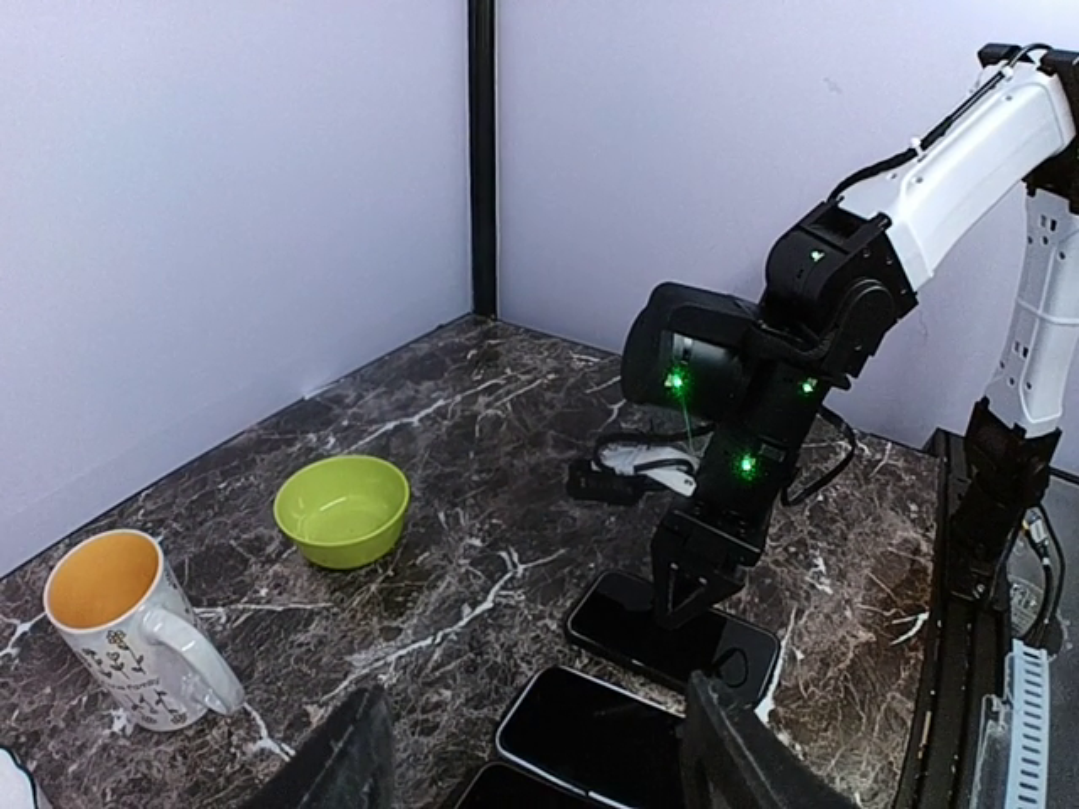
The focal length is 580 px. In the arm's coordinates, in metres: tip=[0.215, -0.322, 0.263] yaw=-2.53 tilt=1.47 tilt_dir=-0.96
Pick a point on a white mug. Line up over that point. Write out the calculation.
White mug: pixel (144, 614)
Where the gripper would land: below the picture
Gap right in the picture: about -0.217 m
Gap up in the picture: about 0.114 m
Picture right, in the arm's axes = (cos(yaw), sin(yaw)) = (cos(-2.53), sin(-2.53)) = (-0.819, -0.574)
Picture up, in the arm's axes = (-sin(yaw), cos(yaw)) = (0.574, -0.819)
Move = gap right * picture right + gap up * picture up = -0.217 * (-0.819, -0.574) + 0.114 * (0.574, -0.819) = (0.243, 0.031) m
Goal = tip + move = (0.215, -0.322) + (0.243, 0.031) = (0.458, -0.291) m
Length of the move = sqrt(0.243^2 + 0.031^2) = 0.245 m
Lined up to begin with (within 0.02 m)? 0.245 >= 0.02, so no
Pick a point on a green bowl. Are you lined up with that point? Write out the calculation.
Green bowl: pixel (343, 506)
Where the gripper would land: below the picture
Gap right in the picture: about -0.166 m
Gap up in the picture: about 0.328 m
Picture right, in the arm's axes = (cos(yaw), sin(yaw)) = (cos(-2.53), sin(-2.53)) = (-0.819, -0.574)
Picture up, in the arm's axes = (-sin(yaw), cos(yaw)) = (0.574, -0.819)
Move = gap right * picture right + gap up * picture up = -0.166 * (-0.819, -0.574) + 0.328 * (0.574, -0.819) = (0.324, -0.173) m
Goal = tip + move = (0.215, -0.322) + (0.324, -0.173) = (0.539, -0.495) m
Length of the move = sqrt(0.324^2 + (-0.173)^2) = 0.367 m
Lined up (within 0.02 m)? 0.367 >= 0.02, so no
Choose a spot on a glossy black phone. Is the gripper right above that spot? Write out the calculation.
Glossy black phone: pixel (499, 784)
Where the gripper would land: below the picture
Gap right in the picture: about -0.019 m
Gap up in the picture: about 0.085 m
Picture right, in the arm's axes = (cos(yaw), sin(yaw)) = (cos(-2.53), sin(-2.53)) = (-0.819, -0.574)
Picture up, in the arm's axes = (-sin(yaw), cos(yaw)) = (0.574, -0.819)
Move = gap right * picture right + gap up * picture up = -0.019 * (-0.819, -0.574) + 0.085 * (0.574, -0.819) = (0.064, -0.059) m
Goal = tip + move = (0.215, -0.322) + (0.064, -0.059) = (0.279, -0.381) m
Length of the move = sqrt(0.064^2 + (-0.059)^2) = 0.087 m
Lined up (within 0.02 m)? 0.087 >= 0.02, so no
